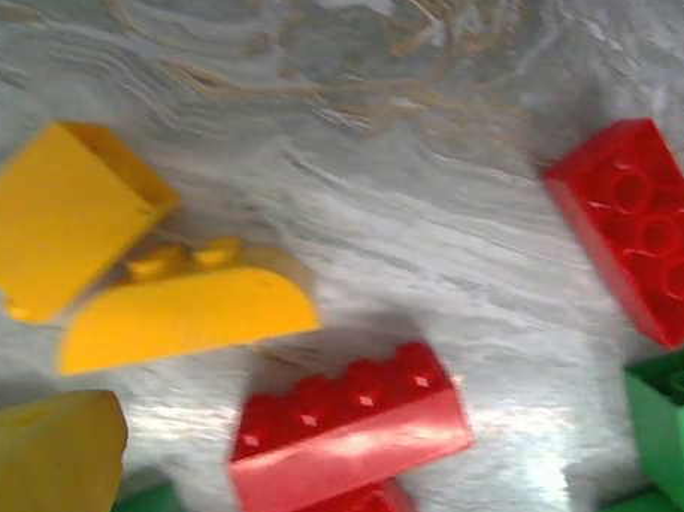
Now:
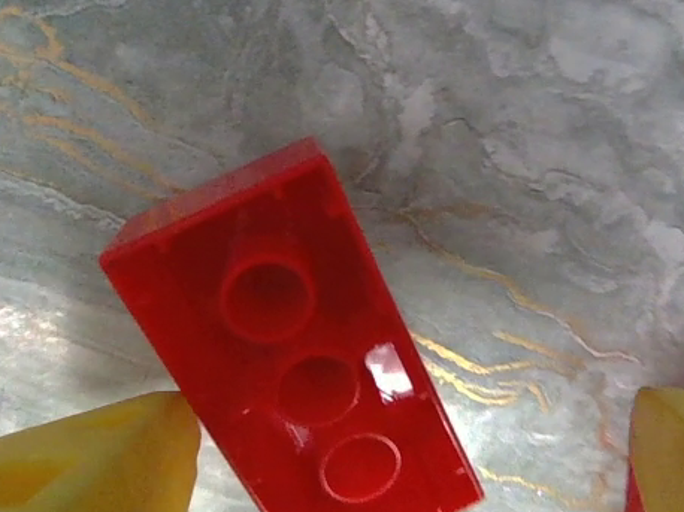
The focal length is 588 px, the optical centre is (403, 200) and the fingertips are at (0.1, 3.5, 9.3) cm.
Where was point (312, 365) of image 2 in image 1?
[653, 224]
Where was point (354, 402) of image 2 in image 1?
[675, 242]
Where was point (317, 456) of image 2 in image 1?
[661, 273]
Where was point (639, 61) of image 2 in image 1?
out of view
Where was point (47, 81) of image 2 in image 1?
[493, 116]
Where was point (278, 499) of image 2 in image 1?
[649, 297]
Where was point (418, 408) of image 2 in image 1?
out of view
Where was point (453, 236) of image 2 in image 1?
out of view
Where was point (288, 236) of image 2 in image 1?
[636, 160]
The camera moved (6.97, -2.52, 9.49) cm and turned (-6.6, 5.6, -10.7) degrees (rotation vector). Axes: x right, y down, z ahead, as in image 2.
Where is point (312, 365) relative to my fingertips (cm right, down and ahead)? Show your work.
Same point in image 1: (653, 224)
Lens distortion: small
Corrected for the turn = (653, 224) rotated by (6.6, -5.6, 10.7) degrees = (585, 196)
Parallax in x = 585 - 312 = 273 px
Pixels from centre = 585 - 403 = 182 px
Depth = (focal length * move right - pixels from centre * move ahead) / parallax = (588 * 6.97 - 182 * 9.49) / 273 = (4098.36 - 1727.18) / 273 = 2371.18 / 273 = 8.7 cm
Right of the camera = (x - centre x) * depth / focal length = (312 - 403) * 8.7 / 588 = -1.3 cm
Down from the camera = (y - centre y) * depth / focal length = (365 - 200) * 8.7 / 588 = 2.4 cm
Offset = (right, down, depth) - fingertips = (-1.3, 2.4, 8.7) - (0.1, 3.5, 9.3) = (-1.4, -1.1, -0.6) cm
If I closed now, would that point be between the fingertips? maybe
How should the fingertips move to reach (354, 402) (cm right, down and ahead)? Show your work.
Same point in image 1: (675, 242)
Lens distortion: small
Corrected for the turn = (675, 242) rotated by (6.6, -5.6, 10.7) degrees = (601, 217)
Parallax in x = 601 - 354 = 247 px
Pixels from centre = 601 - 403 = 198 px
Depth = (focal length * move right - pixels from centre * move ahead) / parallax = (588 * 6.97 - 198 * 9.49) / 247 = (4098.36 - 1879.02) / 247 = 2219.34 / 247 = 9.0 cm
Right of the camera = (x - centre x) * depth / focal length = (354 - 403) * 9.0 / 588 = -0.8 cm
Down from the camera = (y - centre y) * depth / focal length = (402 - 200) * 9.0 / 588 = 3.1 cm
Offset = (right, down, depth) - fingertips = (-0.8, 3.1, 9.0) - (0.1, 3.5, 9.3) = (-0.9, -0.4, -0.3) cm
If I closed now, would that point be between the fingertips? yes
